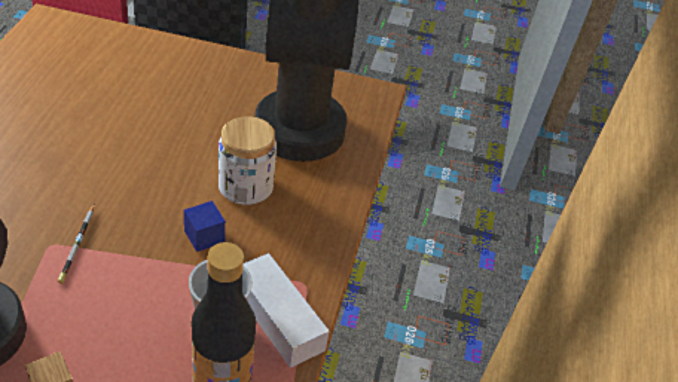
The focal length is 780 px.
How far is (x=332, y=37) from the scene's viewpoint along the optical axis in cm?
96.2

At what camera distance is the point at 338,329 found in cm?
189.9

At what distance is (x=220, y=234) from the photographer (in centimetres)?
94.5

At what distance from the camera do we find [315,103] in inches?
41.21

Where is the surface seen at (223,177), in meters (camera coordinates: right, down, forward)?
(-0.149, -0.017, 0.988)

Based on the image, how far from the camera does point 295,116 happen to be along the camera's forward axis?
106.0cm

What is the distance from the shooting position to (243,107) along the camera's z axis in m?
1.15

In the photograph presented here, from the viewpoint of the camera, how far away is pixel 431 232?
217.3 centimetres

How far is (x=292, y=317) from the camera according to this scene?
84.2 centimetres

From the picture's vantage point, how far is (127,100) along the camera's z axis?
1.13 m
